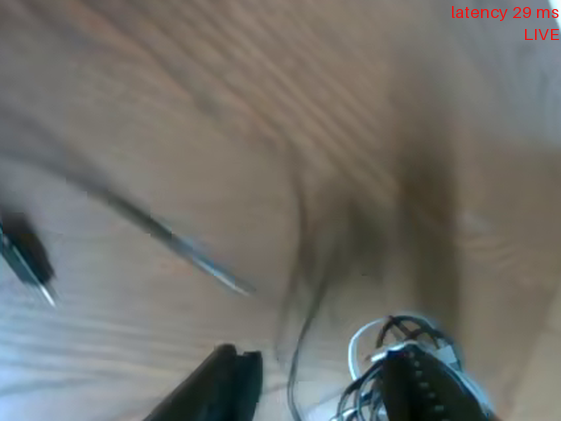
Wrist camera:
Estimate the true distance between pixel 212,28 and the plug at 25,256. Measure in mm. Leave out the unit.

167

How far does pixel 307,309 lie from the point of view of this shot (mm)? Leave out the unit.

386

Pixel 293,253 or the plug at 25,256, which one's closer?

plug at 25,256

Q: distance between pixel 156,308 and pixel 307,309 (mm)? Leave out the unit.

145

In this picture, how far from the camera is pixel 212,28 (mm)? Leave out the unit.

269

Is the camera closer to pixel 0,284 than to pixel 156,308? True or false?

True.

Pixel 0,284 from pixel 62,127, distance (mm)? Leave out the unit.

87

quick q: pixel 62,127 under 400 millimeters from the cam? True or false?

True.

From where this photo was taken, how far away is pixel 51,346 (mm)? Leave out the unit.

257

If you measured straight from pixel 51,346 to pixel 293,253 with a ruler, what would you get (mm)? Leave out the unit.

180

